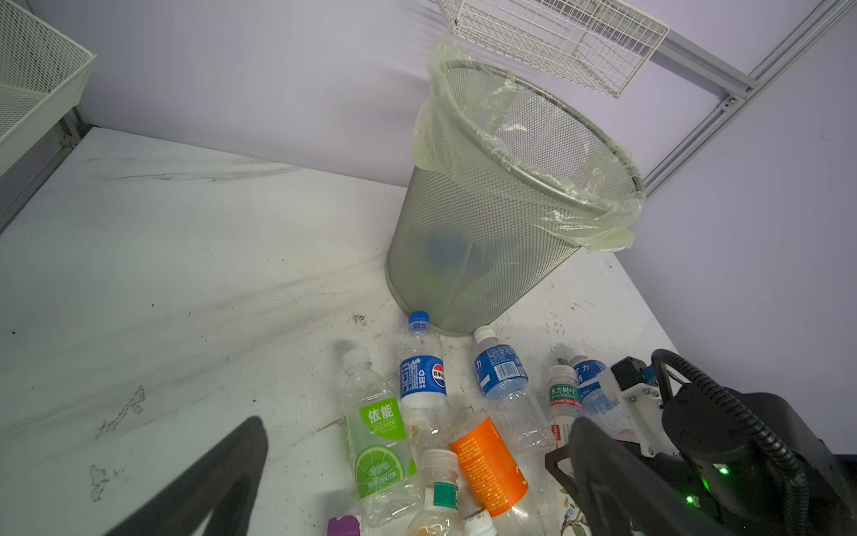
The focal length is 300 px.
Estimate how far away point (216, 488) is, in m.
0.072
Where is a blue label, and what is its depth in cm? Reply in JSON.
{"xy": [421, 371], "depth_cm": 36.4}
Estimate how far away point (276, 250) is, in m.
0.457
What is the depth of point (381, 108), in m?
0.555
